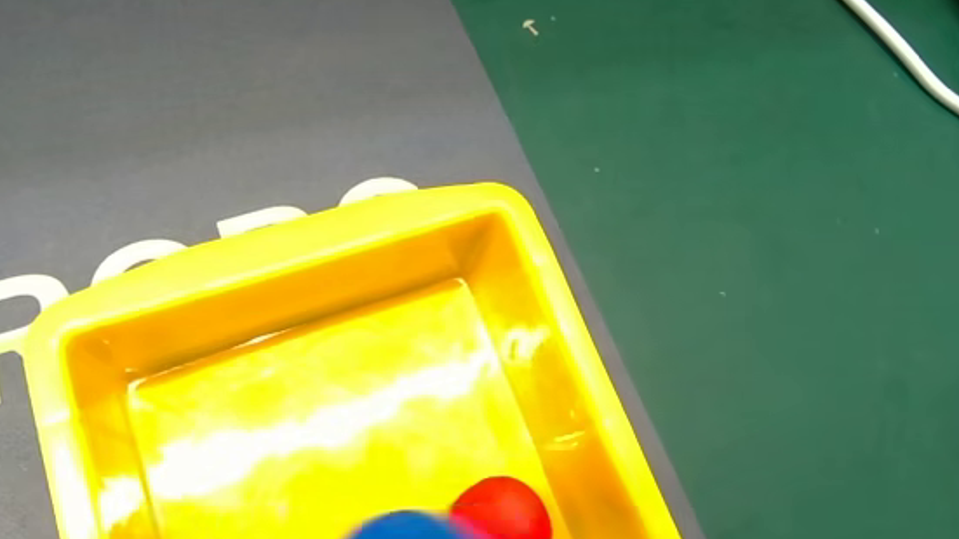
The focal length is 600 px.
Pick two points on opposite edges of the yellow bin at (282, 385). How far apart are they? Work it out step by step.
Physical span ~ 15.7 cm
Opposite edges: (59, 528), (623, 412)
Apparent span = sqrt((623 - 59)**2 + (528 - 412)**2) = 576 px
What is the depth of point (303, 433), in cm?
22.0
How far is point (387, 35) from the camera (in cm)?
30.0
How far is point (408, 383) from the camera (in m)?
0.235
